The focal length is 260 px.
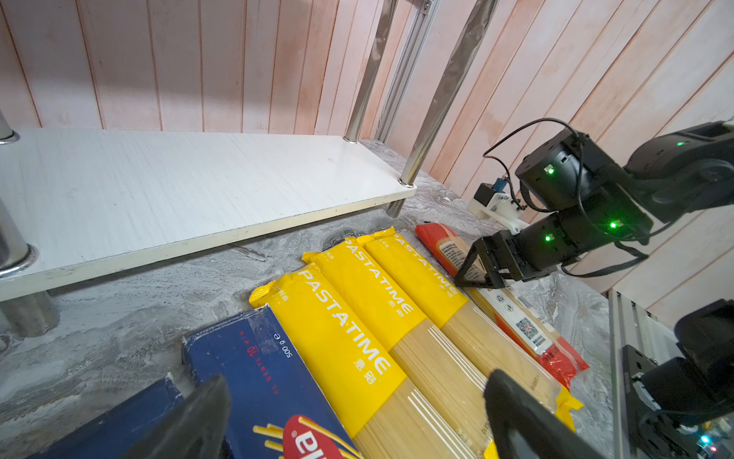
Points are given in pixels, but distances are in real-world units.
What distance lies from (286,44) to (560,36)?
0.552 meters

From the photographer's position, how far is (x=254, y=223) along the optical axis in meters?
0.253

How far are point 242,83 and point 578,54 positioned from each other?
659 mm

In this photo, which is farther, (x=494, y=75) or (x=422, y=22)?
(x=422, y=22)

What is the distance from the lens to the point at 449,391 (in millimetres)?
240

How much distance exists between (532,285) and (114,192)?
0.614 meters

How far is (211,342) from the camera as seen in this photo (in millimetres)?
189

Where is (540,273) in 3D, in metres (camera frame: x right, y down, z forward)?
(0.217, 0.052, 0.336)

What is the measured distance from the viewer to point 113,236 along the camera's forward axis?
190 mm

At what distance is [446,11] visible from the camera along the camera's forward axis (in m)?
0.670

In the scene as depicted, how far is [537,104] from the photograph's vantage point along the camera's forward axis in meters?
0.599

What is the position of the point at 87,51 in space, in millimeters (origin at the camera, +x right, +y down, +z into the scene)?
(-371, -221, 336)

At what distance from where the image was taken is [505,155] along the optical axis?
660 mm

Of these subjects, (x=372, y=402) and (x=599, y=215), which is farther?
(x=599, y=215)

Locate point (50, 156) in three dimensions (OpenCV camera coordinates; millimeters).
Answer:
(-287, -62, 227)

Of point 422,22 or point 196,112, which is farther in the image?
point 422,22

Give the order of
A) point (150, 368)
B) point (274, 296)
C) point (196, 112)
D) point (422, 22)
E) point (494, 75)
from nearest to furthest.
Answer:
point (150, 368)
point (274, 296)
point (196, 112)
point (494, 75)
point (422, 22)

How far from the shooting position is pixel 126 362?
19.0 centimetres

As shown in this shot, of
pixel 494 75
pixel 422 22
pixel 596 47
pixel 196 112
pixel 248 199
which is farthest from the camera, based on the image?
pixel 422 22

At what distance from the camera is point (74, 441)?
0.351 ft

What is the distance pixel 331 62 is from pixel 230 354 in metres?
0.609

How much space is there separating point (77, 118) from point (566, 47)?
2.815ft

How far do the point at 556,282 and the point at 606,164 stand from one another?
354 mm
